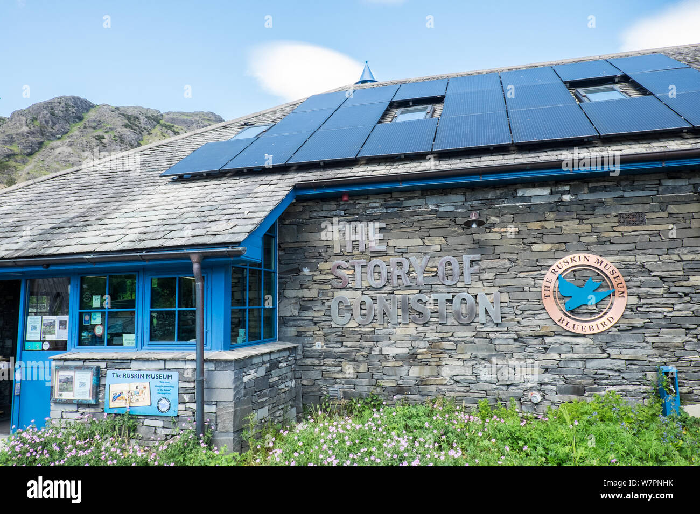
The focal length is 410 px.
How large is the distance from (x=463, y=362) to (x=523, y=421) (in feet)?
3.70

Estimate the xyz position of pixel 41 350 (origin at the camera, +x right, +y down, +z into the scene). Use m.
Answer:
(-4.90, 1.49, 6.51)

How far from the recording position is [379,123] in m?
8.32

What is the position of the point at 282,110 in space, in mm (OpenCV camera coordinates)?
(-1849, -4015, 11203)

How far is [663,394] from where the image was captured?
18.3 feet

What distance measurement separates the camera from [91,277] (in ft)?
20.6

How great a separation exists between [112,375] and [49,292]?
2.11 m

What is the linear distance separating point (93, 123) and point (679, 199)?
61.2 metres

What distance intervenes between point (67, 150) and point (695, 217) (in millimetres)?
54885

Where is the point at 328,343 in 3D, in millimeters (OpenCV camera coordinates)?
(-362, 1444, 6797)

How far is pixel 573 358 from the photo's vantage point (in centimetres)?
595

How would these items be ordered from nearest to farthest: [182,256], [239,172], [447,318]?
[182,256]
[447,318]
[239,172]

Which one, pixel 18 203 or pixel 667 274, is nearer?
pixel 667 274

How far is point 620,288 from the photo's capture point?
19.4ft

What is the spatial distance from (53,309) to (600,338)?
27.5 ft

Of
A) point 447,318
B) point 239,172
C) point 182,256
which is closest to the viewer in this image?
point 182,256

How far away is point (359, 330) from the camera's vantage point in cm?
669

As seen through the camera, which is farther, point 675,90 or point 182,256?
point 675,90

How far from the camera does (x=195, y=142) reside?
10.5 m

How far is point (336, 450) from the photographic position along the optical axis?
479 centimetres

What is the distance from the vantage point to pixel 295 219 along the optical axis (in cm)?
714

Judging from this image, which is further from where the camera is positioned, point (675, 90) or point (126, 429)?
point (675, 90)

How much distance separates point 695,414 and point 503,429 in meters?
2.64
